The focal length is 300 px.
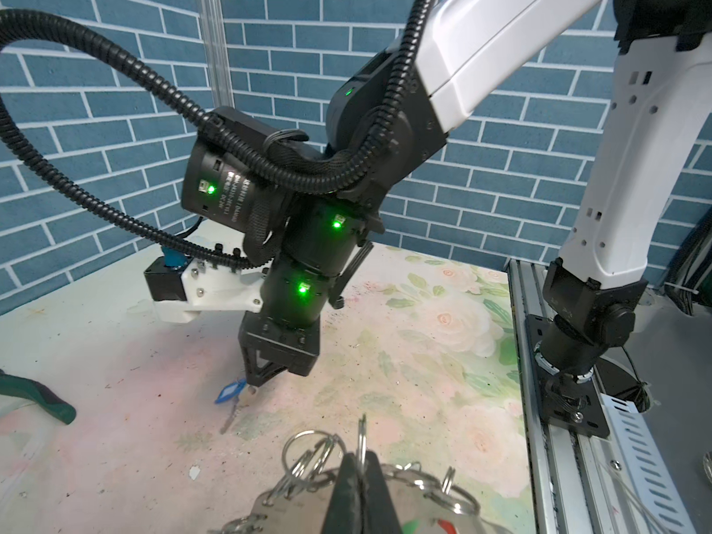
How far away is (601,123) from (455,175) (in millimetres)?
249

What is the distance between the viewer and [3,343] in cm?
38.6

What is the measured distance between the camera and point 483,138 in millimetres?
608

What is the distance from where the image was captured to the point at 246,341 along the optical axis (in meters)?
0.23

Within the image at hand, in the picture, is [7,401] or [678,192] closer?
[7,401]

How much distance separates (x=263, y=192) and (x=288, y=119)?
0.61 m

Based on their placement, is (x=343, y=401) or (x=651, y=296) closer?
(x=343, y=401)

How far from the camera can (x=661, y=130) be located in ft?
0.78

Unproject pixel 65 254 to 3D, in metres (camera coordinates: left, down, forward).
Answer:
(0.495, -0.020, 0.516)

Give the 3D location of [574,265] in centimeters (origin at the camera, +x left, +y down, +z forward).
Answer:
(-23.9, 0.0, 32.8)

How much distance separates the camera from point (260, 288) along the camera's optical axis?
0.869ft

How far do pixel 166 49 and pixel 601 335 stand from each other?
846 millimetres

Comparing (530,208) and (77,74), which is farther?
(530,208)

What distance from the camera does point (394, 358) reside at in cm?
40.5

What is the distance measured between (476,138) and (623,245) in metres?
0.39

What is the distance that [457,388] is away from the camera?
0.37 meters

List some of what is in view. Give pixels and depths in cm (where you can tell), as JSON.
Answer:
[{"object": "red tag", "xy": [447, 526]}, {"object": "keyring", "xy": [287, 460]}, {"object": "keys", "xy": [229, 392], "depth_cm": 34.4}]

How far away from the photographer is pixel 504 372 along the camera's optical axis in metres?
0.40
